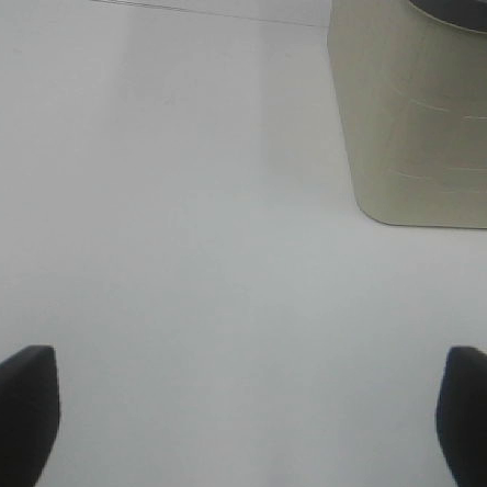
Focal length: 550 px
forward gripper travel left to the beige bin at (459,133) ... 28.3 cm
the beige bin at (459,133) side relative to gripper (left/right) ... right
